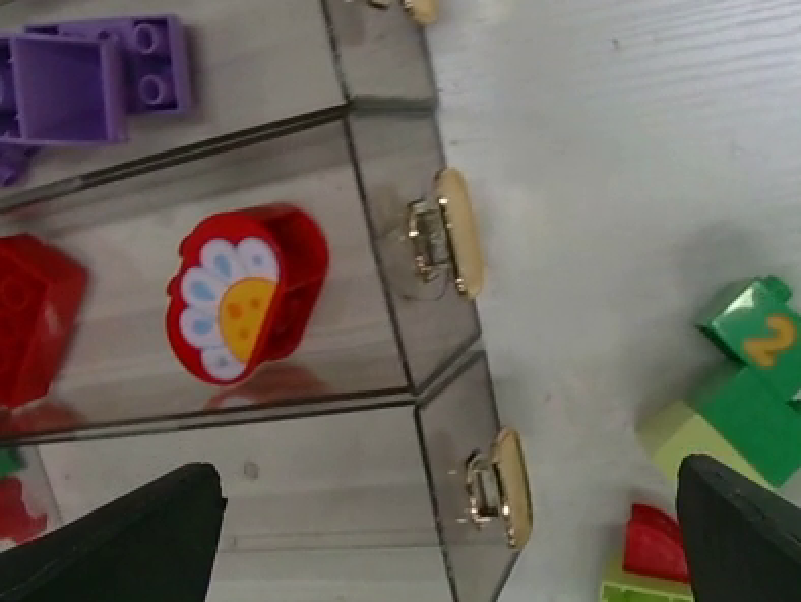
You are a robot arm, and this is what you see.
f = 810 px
If the green brick @ column 763, row 336 slid a bit leftward in the camera's view, would the room between it and the gripper become larger or smaller?
A. larger
B. smaller
B. smaller
If the gripper moved sideways into the green brick @ column 763, row 336, which side of the gripper, left or right, would lead into the contact, as the camera sees it?
A. right
B. left
A. right
